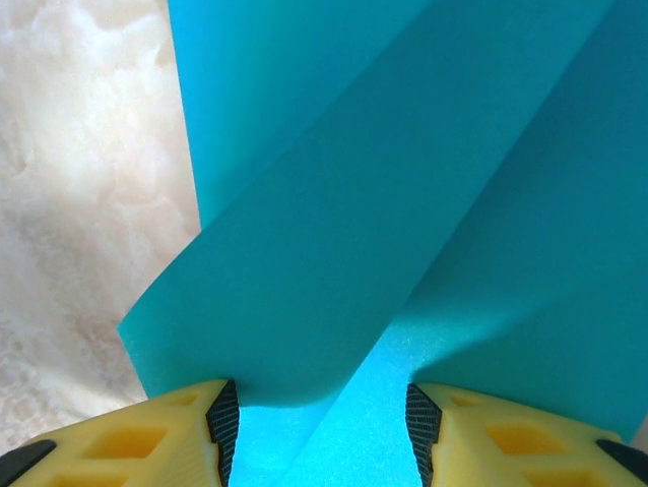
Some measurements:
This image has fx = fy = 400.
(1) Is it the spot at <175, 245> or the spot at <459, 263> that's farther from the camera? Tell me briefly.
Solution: The spot at <175, 245> is further away.
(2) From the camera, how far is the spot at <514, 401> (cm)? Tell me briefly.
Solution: The camera is 7.9cm from the spot at <514, 401>.
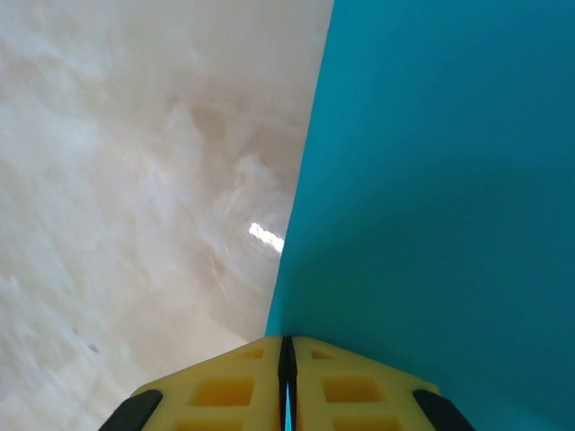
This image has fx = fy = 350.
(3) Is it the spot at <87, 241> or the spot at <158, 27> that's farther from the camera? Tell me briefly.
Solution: The spot at <87, 241> is further away.
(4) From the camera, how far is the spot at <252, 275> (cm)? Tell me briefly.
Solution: The camera is 9.1cm from the spot at <252, 275>.
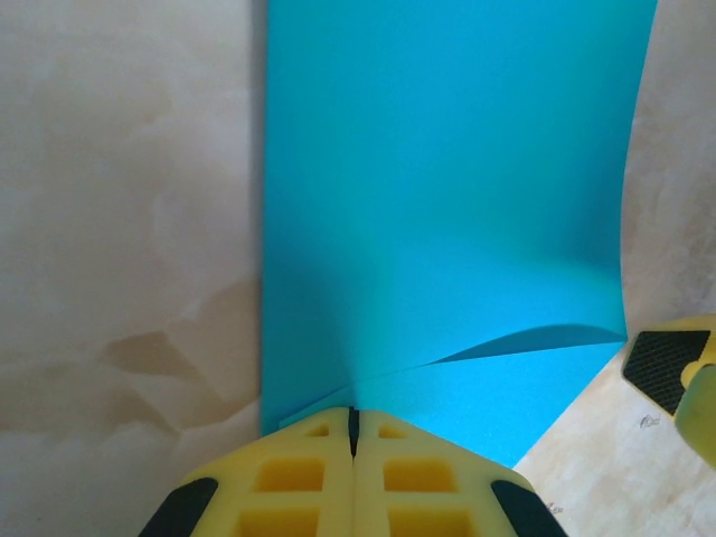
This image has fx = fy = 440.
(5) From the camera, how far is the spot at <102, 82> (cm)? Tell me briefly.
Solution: The camera is 5.9cm from the spot at <102, 82>.
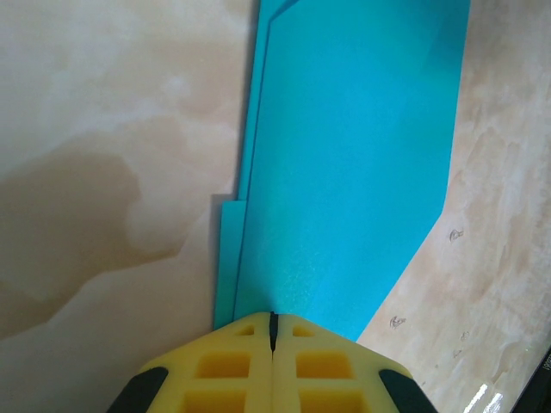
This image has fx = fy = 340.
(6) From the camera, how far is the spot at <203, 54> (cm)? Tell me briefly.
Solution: The camera is 7.0cm from the spot at <203, 54>.
